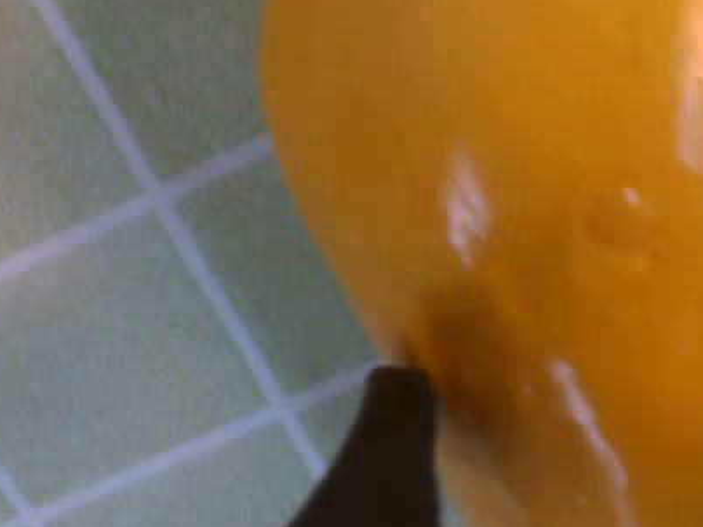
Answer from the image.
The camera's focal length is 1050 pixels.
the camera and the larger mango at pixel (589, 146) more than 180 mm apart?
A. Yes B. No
B.
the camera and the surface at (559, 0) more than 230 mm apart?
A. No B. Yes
A.
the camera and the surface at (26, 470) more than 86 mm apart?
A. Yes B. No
A.
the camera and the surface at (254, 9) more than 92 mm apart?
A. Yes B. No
A.
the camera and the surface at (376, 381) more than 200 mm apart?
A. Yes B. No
B.
